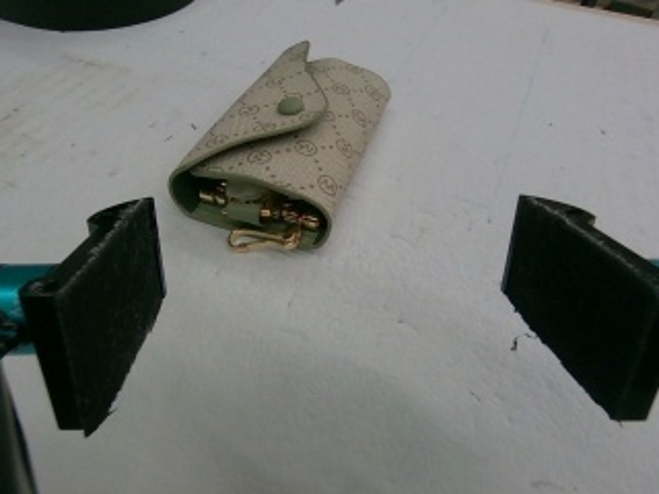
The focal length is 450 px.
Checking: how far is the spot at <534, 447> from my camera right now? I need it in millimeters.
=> about 125mm
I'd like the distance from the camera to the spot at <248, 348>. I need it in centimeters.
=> about 13.8cm
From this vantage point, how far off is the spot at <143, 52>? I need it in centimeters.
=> about 26.5cm
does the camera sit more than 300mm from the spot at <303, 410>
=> no
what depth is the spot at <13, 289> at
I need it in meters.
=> about 0.073m
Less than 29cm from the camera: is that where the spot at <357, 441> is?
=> yes
